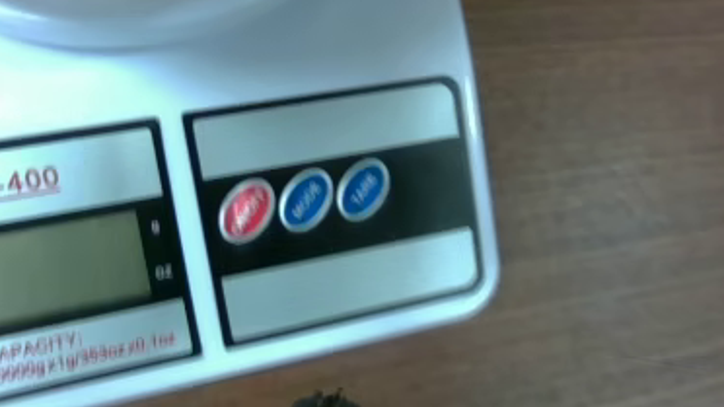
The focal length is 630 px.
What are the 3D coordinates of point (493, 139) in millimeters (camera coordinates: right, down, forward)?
(38, -19, 188)

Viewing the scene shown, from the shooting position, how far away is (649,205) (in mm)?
201

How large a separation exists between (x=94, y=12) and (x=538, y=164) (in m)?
0.13

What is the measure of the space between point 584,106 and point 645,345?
0.08 meters

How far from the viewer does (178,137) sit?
5.54 inches

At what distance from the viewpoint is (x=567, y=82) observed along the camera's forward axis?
19.6 centimetres

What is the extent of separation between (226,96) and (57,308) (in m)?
0.06

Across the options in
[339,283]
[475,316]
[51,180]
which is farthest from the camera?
[475,316]

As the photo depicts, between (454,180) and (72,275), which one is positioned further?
(454,180)

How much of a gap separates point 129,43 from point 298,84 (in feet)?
0.13

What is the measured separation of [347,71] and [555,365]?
107mm

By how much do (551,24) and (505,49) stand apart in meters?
0.02

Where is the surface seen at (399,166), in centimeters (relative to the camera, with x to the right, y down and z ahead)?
(0.9, -0.9, 15.7)

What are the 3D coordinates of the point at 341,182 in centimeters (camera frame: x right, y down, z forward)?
(-0.5, -0.5, 15.2)

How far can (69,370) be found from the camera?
0.14 meters

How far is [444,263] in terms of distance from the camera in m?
0.16

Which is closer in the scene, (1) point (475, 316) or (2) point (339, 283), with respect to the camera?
(2) point (339, 283)

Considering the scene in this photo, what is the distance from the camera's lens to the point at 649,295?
0.654ft

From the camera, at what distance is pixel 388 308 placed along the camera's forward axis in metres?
0.16

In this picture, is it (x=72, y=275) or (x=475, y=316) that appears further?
(x=475, y=316)

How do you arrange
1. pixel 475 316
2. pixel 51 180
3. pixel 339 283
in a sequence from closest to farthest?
pixel 51 180, pixel 339 283, pixel 475 316

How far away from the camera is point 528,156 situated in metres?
0.19

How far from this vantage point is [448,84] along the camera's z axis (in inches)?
6.29
